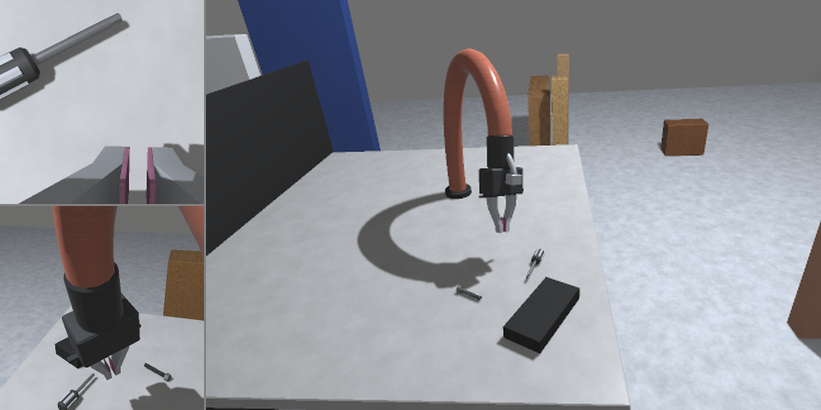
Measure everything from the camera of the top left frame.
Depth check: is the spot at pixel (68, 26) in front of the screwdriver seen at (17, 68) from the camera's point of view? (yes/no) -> no
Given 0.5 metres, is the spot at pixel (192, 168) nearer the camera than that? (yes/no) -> yes
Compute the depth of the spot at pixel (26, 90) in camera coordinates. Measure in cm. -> about 21.3 centimetres
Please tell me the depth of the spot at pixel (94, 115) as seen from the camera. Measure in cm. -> about 21.8 centimetres
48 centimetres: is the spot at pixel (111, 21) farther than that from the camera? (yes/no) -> no
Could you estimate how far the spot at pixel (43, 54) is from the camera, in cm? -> about 20.1 centimetres
